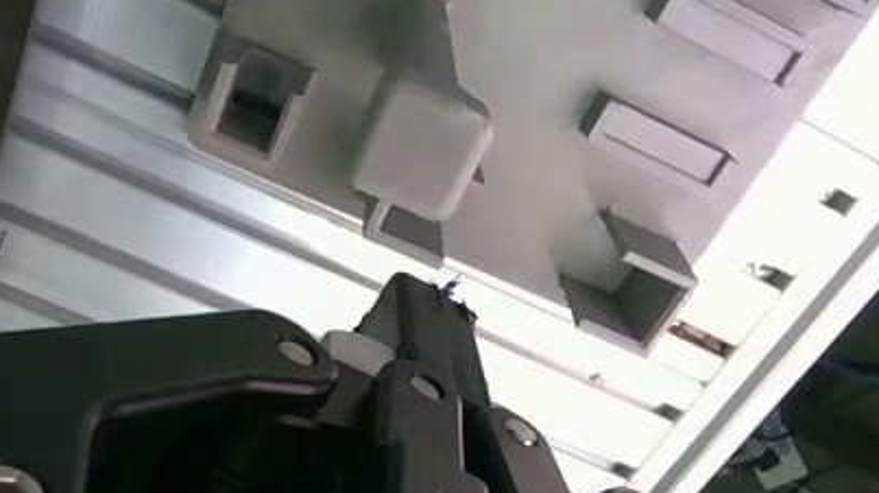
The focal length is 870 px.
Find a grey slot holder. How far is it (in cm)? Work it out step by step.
Pixel: (635, 313)
Edges: (595, 332), (660, 234)
Apparent size = √((660 - 595)² + (332 - 234)²) = 118 px
Actual size ≈ 4.9 cm
Depth = focal length · actual size / apparent size = 870 · 4.9 / 118 = 36.1 cm
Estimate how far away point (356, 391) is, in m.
0.122
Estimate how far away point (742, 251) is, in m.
0.371
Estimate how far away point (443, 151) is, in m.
0.205
